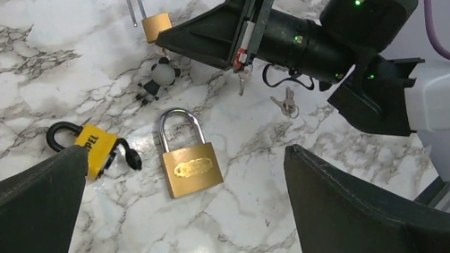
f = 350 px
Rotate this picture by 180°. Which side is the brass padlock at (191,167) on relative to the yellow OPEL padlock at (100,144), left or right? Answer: Left
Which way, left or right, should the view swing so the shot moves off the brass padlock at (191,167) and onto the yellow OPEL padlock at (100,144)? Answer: Left
